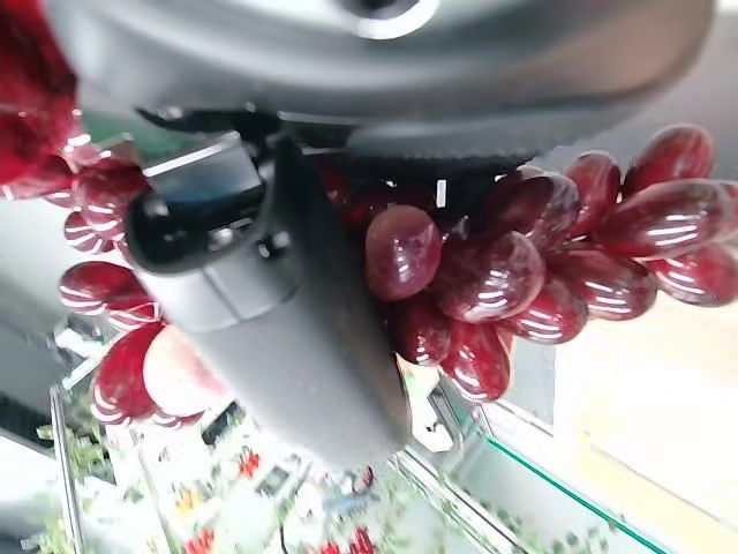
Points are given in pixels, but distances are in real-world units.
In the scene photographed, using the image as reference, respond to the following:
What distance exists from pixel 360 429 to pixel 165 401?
0.051 metres

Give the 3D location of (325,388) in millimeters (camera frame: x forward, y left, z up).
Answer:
(74, 9, -21)

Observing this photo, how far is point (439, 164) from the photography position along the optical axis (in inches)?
3.32

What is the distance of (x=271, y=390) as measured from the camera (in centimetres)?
7.1

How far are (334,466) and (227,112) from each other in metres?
0.085

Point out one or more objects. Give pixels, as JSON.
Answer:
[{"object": "grapes", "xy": [496, 271]}]

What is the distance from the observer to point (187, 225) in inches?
2.43

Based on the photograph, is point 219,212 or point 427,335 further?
point 427,335

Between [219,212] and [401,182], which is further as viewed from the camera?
[401,182]

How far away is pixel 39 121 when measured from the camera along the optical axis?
0.323 ft

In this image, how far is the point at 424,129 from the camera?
7.1 centimetres

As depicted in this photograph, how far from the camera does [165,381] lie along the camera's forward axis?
8.9 cm

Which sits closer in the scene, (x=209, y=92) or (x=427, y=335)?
(x=209, y=92)

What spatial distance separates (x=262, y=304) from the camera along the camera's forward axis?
59 mm

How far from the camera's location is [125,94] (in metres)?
0.063

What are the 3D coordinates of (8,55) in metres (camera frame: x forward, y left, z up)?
(0.080, 0.085, 0.055)

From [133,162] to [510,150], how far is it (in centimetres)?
10.6

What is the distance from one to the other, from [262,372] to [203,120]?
0.050 m
